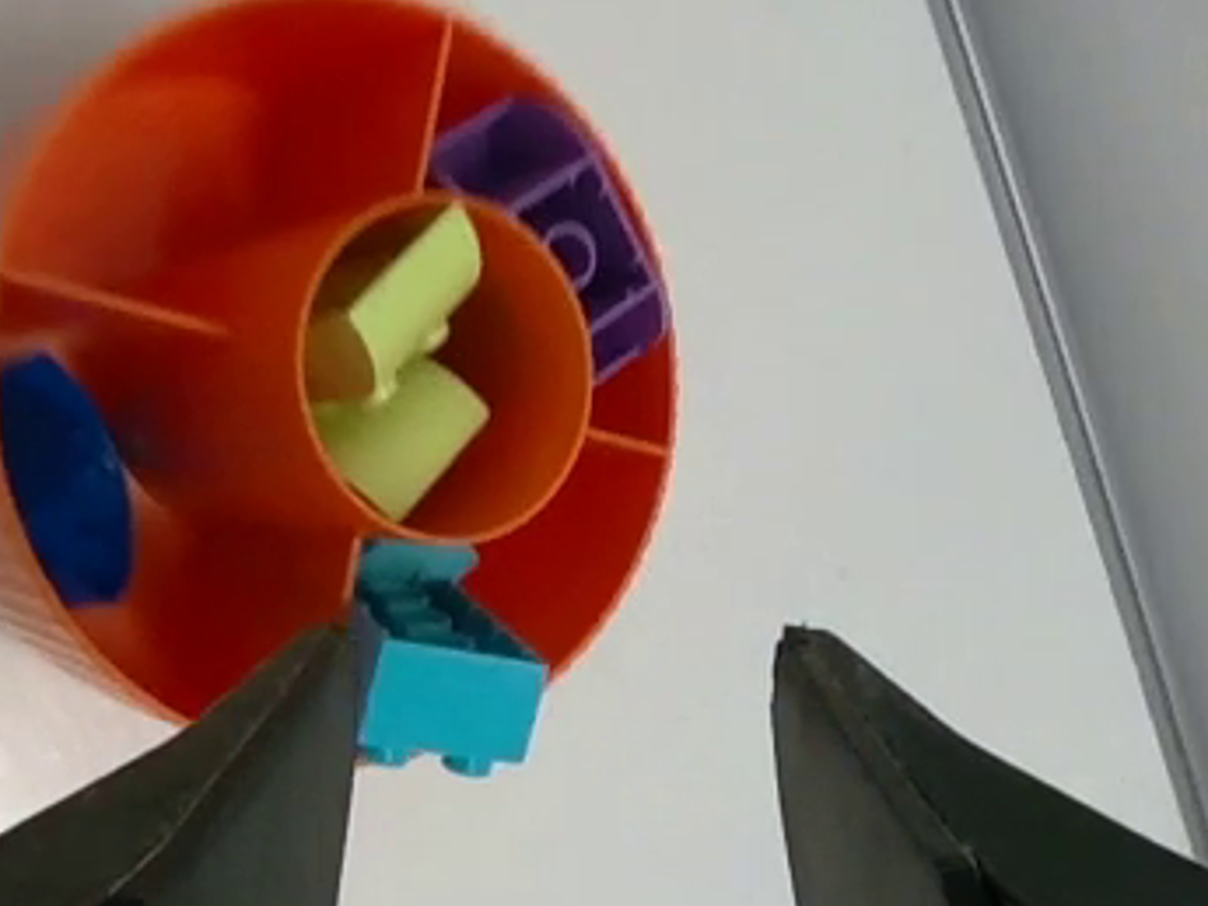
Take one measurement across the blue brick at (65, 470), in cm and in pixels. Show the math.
Actual size ≈ 5.2 cm
Endpoints: (26, 353), (108, 599)
Size in the image = √((108 - 26)² + (599 - 353)²) = 259 px
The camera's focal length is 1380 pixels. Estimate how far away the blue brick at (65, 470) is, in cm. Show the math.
Depth = focal length · actual size / size in the image = 1380 · 5.2 / 259 = 27.7 cm
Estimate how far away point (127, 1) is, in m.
0.324
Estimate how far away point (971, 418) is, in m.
0.528
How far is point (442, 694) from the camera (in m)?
0.240
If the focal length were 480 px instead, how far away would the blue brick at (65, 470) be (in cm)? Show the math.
Depth = focal length · actual size / size in the image = 480 · 5.2 / 259 = 9.6 cm
